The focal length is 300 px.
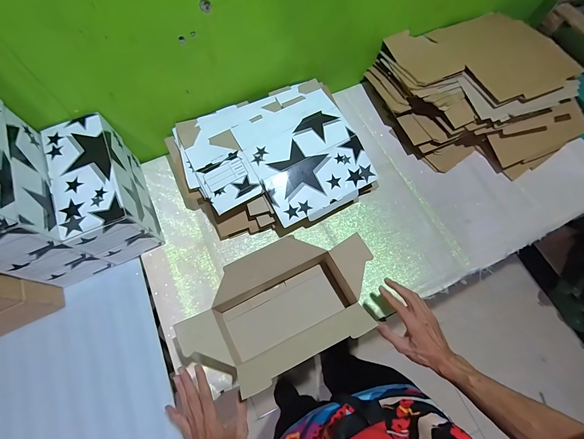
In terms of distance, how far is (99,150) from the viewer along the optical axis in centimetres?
59.9

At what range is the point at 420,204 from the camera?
2.548 feet

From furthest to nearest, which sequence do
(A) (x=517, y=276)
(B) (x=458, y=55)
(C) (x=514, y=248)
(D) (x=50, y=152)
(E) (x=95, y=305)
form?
(A) (x=517, y=276)
(B) (x=458, y=55)
(C) (x=514, y=248)
(E) (x=95, y=305)
(D) (x=50, y=152)

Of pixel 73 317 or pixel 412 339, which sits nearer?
pixel 412 339

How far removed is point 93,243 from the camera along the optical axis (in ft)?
1.892

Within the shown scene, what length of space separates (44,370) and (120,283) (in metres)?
0.233

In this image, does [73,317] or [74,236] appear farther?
[73,317]

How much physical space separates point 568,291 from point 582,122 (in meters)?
0.731

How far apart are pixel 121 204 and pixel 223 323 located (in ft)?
1.065

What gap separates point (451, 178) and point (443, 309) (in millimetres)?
968

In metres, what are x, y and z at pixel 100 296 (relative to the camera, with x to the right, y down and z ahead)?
(-0.437, 0.176, 0.674)

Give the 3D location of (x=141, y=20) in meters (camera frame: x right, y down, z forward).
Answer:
(-0.269, -0.355, 0.530)

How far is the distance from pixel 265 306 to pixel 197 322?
18.0 centimetres

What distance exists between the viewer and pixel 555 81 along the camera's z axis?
0.822 meters

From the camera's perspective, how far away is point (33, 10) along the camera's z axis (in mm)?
453

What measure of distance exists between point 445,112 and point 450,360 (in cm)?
59.9

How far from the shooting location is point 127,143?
0.751 m

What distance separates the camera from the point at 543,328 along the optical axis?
1.412 metres

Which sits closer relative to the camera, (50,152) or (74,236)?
(74,236)

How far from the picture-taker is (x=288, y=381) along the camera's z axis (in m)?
1.277

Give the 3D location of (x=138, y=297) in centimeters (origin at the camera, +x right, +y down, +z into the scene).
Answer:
(-35.5, 18.0, 68.5)

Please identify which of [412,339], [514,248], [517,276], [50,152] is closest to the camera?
[412,339]

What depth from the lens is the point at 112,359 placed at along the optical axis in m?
0.633
